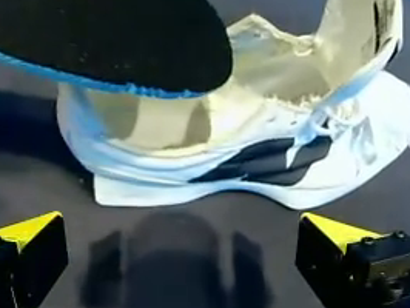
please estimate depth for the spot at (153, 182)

210 millimeters

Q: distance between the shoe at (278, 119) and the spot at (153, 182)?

91 millimeters

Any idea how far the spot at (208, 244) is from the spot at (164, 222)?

38 millimeters

